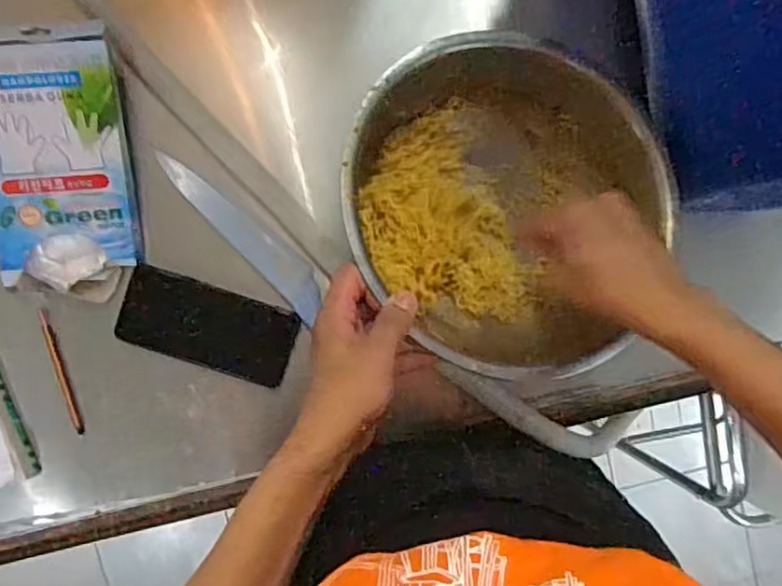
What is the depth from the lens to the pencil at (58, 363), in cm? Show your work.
Opposite edges: (41, 307), (82, 435)
Real size across the line of sight ≈ 12.5 cm
Size in pixels = √((82 - 41)² + (435 - 307)²) = 134 px
Focal length ≈ 650 px
Depth = focal length · real size / size in pixels = 650 · 12.5 / 134 = 60.6 cm
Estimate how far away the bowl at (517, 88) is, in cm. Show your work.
Opposite edges: (508, 30), (508, 380)
Real size across the line of sight ≈ 29.9 cm
Size in pixels = 380 - 30 = 350 px
Depth = focal length · real size / size in pixels = 650 · 29.9 / 350 = 55.5 cm
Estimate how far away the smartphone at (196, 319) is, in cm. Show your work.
Opposite edges: (123, 297), (292, 353)
Real size across the line of sight ≈ 16.8 cm
Size in pixels = √((292 - 123)² + (353 - 297)²) = 178 px
Depth = focal length · real size / size in pixels = 650 · 16.8 / 178 = 61.3 cm
